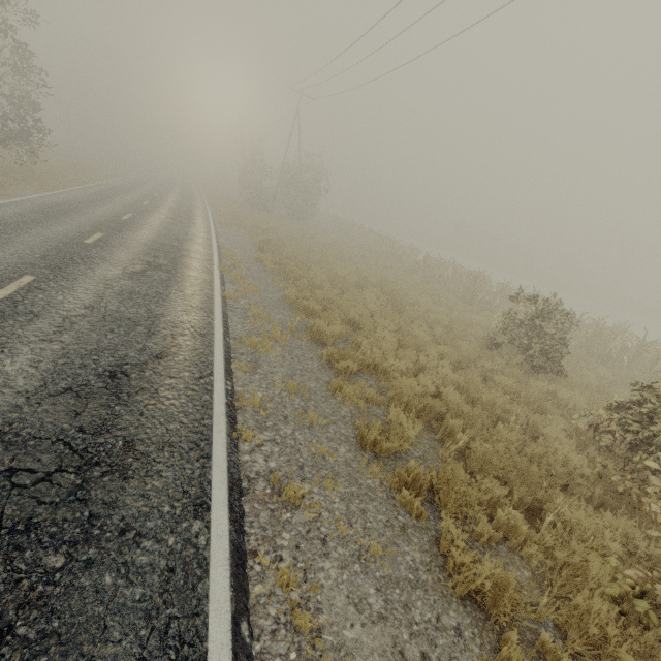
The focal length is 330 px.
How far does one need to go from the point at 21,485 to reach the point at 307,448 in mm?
2979

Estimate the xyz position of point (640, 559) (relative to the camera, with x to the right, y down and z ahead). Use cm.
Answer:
(379, 279, 403)

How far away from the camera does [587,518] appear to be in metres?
4.19

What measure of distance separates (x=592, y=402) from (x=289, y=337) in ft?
25.8

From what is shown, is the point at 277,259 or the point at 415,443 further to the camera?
the point at 277,259

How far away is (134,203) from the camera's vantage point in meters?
18.2

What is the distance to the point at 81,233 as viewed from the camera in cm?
1035

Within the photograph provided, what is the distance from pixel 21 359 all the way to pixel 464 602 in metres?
6.00

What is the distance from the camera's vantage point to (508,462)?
512 centimetres

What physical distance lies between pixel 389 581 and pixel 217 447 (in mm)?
2359

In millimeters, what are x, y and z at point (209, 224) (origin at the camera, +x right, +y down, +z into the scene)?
(-6954, -6066, 18938)

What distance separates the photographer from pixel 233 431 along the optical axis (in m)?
4.47

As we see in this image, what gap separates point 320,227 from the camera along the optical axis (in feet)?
113

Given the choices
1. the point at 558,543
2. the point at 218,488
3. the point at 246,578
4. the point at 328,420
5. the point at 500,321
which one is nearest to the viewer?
the point at 246,578

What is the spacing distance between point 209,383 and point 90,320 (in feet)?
8.47

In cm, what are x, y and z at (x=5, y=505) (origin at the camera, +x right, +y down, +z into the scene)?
(-271, 146, 276)

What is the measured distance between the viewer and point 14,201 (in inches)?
487

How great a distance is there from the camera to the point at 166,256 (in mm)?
10641

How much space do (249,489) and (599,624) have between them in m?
3.52

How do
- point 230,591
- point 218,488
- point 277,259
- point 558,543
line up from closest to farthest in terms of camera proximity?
1. point 230,591
2. point 218,488
3. point 558,543
4. point 277,259

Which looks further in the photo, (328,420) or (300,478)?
(328,420)

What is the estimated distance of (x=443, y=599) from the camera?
10.6ft

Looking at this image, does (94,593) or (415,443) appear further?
(415,443)
